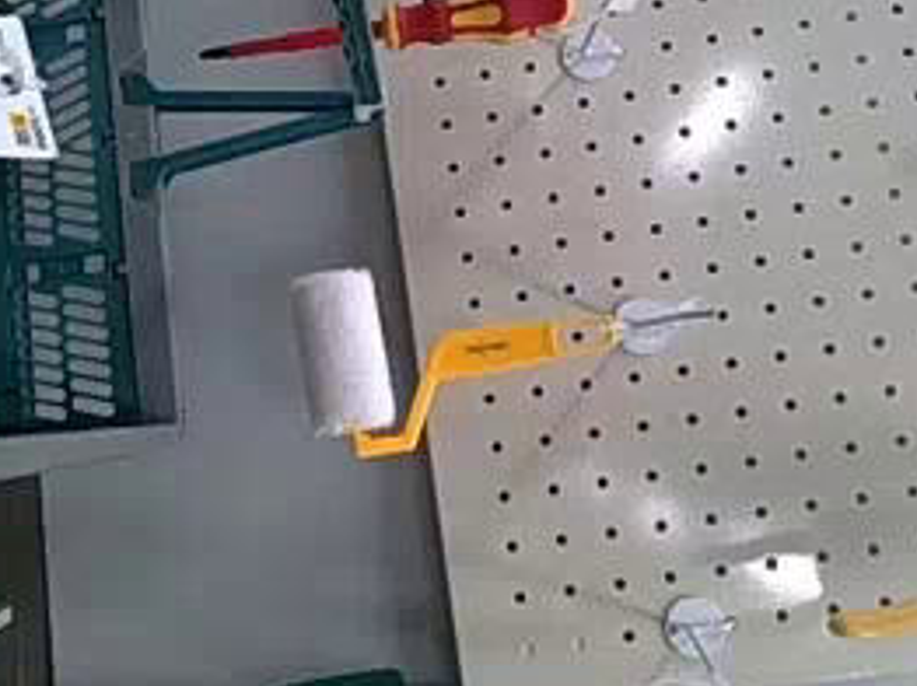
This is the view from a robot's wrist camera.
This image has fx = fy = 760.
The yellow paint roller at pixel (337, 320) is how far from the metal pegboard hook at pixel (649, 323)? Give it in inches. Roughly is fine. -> About 8 inches apart.
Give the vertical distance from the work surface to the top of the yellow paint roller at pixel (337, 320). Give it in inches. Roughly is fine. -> Its top is 5 inches up.
